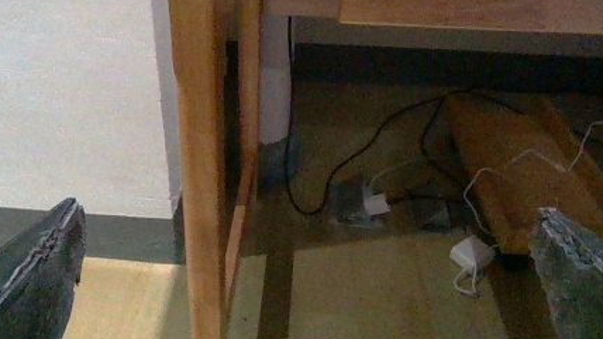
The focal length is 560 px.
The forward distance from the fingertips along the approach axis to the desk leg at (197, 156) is 355 mm.
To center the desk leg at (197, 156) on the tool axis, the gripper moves 64 mm left and 234 mm down.
